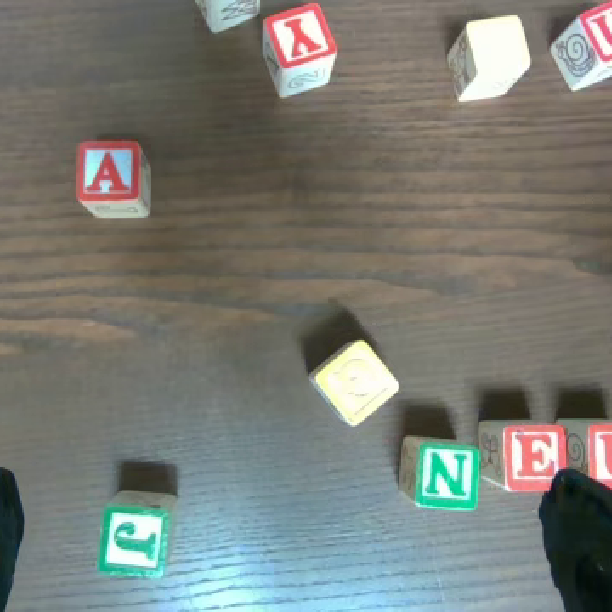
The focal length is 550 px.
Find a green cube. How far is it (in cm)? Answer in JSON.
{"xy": [135, 534], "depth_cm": 24.8}
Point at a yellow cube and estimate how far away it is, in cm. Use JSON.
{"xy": [354, 381], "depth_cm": 26.1}
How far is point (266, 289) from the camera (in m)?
0.294
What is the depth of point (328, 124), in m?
0.306
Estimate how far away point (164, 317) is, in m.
0.290
